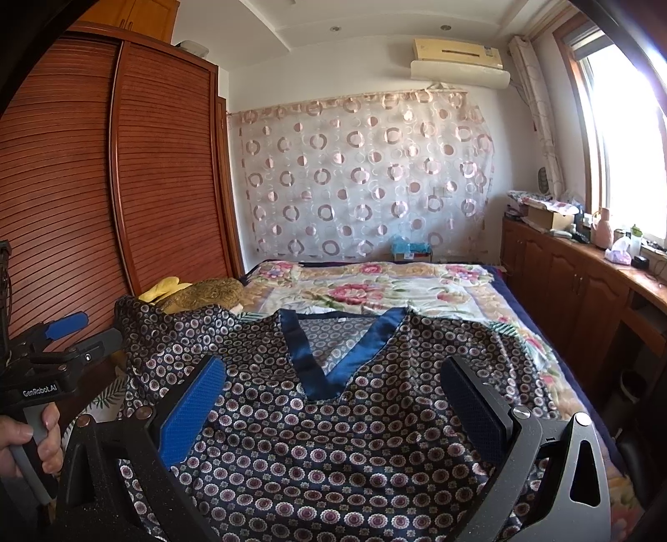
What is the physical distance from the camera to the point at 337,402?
0.946 feet

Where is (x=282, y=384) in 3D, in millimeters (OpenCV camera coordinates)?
(-67, 129, 318)

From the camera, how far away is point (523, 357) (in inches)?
11.99

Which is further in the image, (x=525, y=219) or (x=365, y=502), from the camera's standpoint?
(x=525, y=219)

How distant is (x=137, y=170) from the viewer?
0.732m

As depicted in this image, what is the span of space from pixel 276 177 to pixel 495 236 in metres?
1.973

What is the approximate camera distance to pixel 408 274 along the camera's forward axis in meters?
1.380

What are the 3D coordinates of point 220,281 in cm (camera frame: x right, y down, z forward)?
(-24.6, -0.9, 52.5)

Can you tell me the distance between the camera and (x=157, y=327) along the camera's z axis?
1.103 feet

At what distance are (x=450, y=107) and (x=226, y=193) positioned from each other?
5.978ft

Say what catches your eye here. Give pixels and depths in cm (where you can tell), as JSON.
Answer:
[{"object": "bed", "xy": [375, 292], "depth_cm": 122.3}, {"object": "blue V-neck band", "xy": [322, 386]}, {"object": "wooden counter", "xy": [584, 267]}]

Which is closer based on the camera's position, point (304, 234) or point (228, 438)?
point (228, 438)

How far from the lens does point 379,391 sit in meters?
0.297

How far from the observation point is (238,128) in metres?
1.992

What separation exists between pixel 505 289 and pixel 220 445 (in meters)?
1.368

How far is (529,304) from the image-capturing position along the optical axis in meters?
1.414

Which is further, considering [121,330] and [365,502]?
[121,330]

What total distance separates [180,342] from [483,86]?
2542mm
